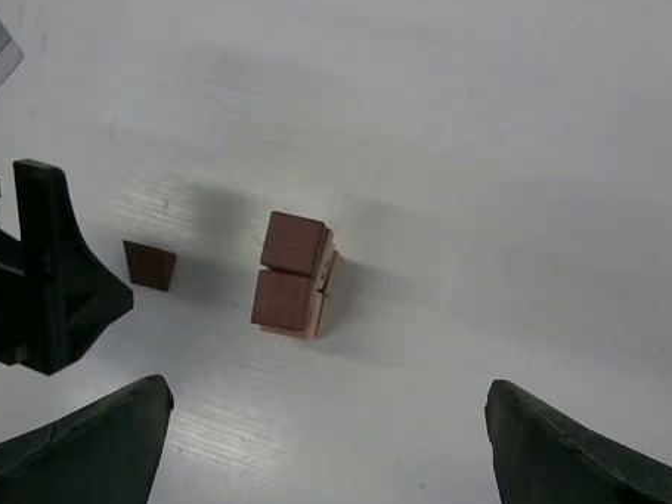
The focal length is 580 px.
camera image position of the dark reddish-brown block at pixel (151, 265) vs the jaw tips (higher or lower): Higher
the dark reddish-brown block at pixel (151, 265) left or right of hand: Left
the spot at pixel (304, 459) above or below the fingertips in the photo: Below
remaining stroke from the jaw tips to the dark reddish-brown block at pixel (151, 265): 21.5 cm
